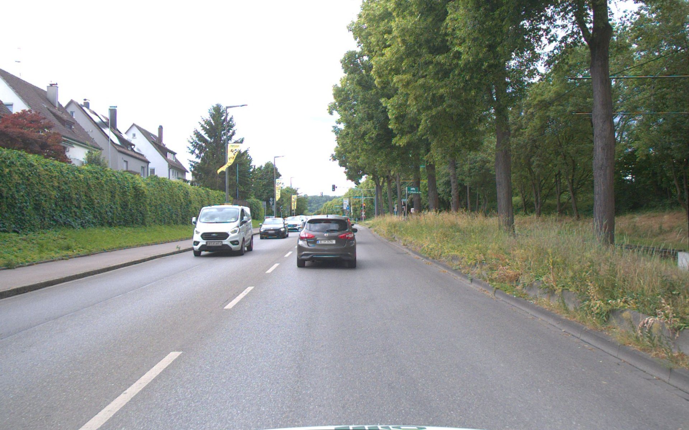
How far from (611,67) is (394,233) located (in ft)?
73.7

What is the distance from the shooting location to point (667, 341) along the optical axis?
590cm

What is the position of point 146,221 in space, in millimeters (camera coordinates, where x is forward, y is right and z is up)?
(33886, -11920, -548)

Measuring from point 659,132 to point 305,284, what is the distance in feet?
87.7

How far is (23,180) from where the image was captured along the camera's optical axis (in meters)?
21.5

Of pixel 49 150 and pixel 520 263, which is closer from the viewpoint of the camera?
pixel 520 263

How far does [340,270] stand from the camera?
16379 mm

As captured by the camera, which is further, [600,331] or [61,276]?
[61,276]

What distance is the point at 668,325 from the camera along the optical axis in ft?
21.1

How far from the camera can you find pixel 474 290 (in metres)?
12.2

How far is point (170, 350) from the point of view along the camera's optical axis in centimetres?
662

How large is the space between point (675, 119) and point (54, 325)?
2983 cm

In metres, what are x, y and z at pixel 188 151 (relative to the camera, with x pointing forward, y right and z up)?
(74.28, -20.72, 7.34)

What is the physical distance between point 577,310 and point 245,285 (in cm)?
718

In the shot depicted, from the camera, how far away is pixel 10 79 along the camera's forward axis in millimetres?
48606

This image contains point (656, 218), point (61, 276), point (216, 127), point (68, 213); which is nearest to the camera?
point (61, 276)

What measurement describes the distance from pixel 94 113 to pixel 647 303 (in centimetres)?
6916

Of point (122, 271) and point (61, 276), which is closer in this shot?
point (61, 276)

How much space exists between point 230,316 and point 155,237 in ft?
80.3

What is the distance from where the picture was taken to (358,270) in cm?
1675

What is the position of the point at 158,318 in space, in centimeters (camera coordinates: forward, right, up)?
(871, -288, -153)

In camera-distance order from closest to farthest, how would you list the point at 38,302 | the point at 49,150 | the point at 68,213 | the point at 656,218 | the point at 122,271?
1. the point at 38,302
2. the point at 122,271
3. the point at 68,213
4. the point at 49,150
5. the point at 656,218

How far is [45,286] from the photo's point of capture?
44.3 ft
